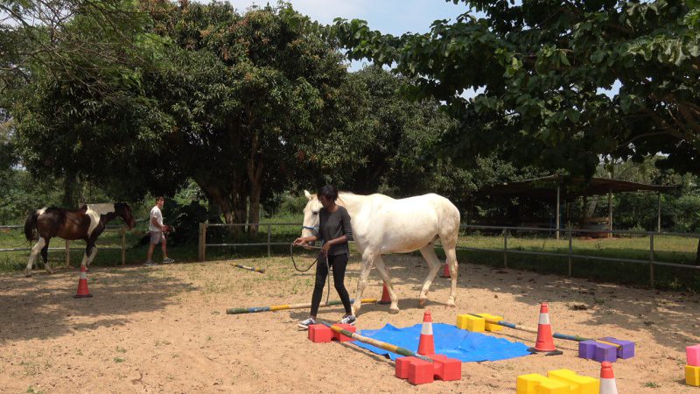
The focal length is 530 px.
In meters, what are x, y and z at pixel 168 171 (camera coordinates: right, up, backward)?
(-5.81, 0.83, -16.94)

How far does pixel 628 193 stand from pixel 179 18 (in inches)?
1218

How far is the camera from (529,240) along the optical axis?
25.4 m

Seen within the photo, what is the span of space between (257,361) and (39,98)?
1053 centimetres

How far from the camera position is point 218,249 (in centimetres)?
1655

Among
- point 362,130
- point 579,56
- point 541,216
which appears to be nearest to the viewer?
point 579,56

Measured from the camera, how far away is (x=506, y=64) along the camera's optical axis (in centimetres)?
905

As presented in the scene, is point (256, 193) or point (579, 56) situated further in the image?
point (256, 193)

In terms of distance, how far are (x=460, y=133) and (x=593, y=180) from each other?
13.5 meters

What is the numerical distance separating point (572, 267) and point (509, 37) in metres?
6.50

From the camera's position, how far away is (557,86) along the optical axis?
8836 mm

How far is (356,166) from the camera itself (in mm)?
19547

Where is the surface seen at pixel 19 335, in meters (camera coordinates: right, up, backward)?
(-3.93, -1.65, -6.30)

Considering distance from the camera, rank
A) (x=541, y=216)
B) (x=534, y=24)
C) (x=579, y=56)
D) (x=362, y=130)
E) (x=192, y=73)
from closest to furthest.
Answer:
(x=579, y=56) < (x=534, y=24) < (x=192, y=73) < (x=362, y=130) < (x=541, y=216)

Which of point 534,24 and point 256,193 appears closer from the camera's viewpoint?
point 534,24

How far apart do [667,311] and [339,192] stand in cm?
540

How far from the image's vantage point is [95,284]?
10445mm

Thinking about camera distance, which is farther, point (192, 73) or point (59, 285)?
point (192, 73)

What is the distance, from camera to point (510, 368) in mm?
5129

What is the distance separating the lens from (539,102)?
8406 mm

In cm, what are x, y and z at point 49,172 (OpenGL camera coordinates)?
(-830, 69, -1462)

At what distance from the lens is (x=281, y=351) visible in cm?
566

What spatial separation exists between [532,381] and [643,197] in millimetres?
34895
